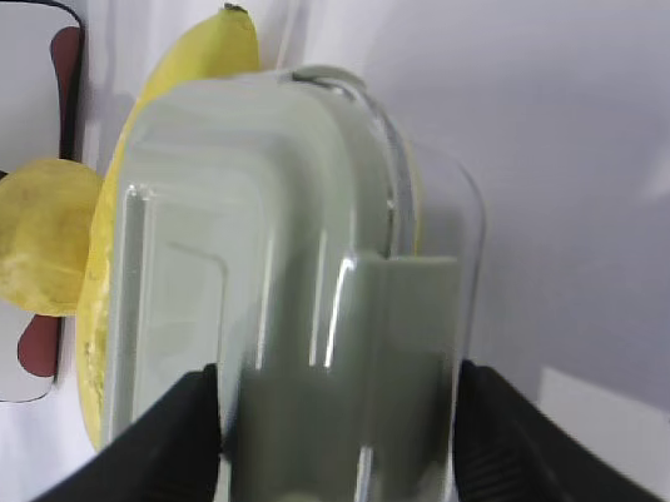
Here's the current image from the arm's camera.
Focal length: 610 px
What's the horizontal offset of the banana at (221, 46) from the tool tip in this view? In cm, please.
Best guess: 3.4 cm to the left.

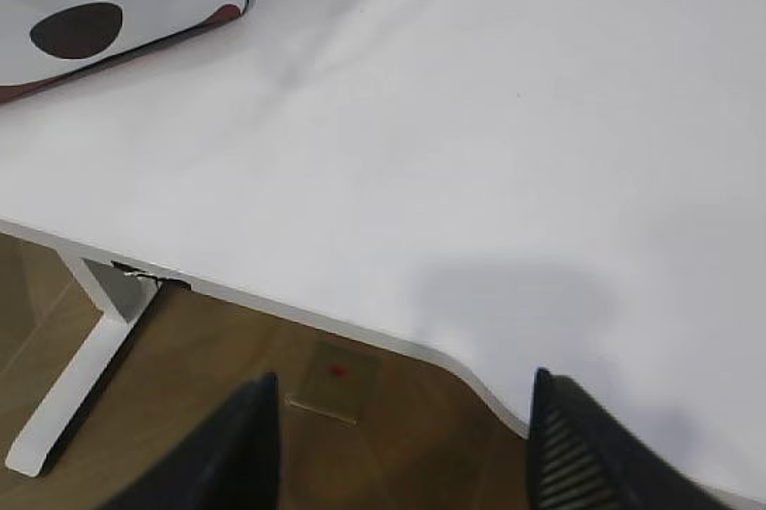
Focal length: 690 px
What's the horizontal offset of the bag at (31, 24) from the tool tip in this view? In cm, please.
Best guess: 22.0 cm to the left.

